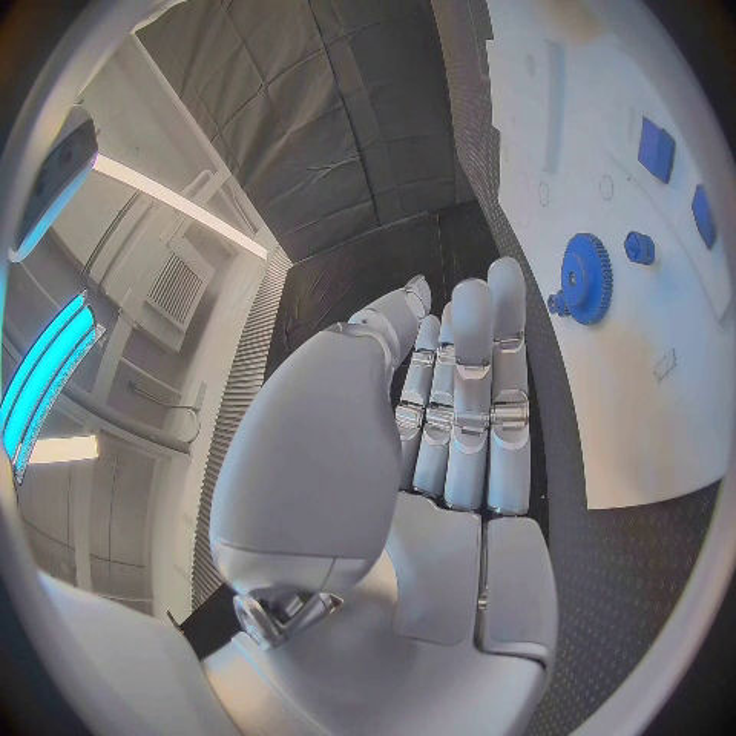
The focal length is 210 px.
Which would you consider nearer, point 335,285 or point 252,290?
point 335,285

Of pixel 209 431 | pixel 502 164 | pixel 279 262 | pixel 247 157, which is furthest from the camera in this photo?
pixel 279 262

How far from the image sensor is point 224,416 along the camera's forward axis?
1071 mm

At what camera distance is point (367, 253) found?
40.74 inches

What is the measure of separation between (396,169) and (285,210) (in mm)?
649

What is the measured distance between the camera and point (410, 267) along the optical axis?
0.88 meters

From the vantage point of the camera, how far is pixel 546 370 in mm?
196

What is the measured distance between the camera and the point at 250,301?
1.42 m

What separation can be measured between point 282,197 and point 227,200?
59.28 inches

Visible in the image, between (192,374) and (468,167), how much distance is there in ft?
6.61

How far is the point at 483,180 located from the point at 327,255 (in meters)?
1.05

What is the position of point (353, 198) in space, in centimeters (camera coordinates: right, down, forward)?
(-9.3, -73.2, 96.4)

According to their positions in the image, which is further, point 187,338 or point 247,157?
point 187,338

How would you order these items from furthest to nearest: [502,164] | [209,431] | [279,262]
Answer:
1. [279,262]
2. [209,431]
3. [502,164]

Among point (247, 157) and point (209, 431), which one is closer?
point (247, 157)

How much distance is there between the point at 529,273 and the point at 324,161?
40.39 inches

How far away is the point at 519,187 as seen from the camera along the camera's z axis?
188 mm

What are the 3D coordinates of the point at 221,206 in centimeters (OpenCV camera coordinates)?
(-160.2, -140.3, 162.1)

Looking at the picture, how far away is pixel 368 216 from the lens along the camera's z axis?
1.04 meters

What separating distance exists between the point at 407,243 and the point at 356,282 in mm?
298

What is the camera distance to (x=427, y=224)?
93.1 cm

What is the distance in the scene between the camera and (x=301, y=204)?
0.99m

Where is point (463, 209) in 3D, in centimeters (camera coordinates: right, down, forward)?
(47.1, -65.1, 87.0)
